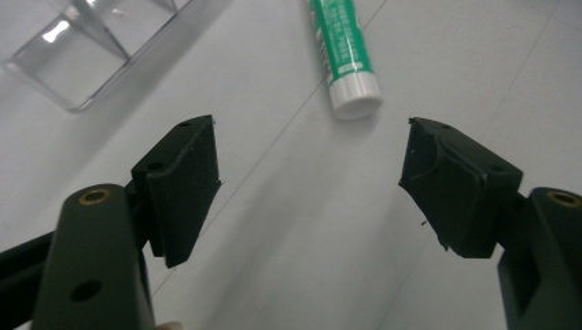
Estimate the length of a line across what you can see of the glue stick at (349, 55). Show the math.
Physical size: about 2.3 cm
Endpoints: (322, 62), (367, 52)
Size in pixels = sqrt((367 - 322)^2 + (62 - 52)^2) = 46 px
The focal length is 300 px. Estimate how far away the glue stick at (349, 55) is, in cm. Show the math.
Depth = focal length * physical size / size in pixels = 300 * 2.3 / 46 = 15.0 cm
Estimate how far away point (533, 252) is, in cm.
6.3
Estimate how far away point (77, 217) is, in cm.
6.5
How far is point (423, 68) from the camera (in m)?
0.18
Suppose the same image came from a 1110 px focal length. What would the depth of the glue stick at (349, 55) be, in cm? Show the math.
Depth = focal length * physical size / size in pixels = 1110 * 2.3 / 46 = 55.5 cm
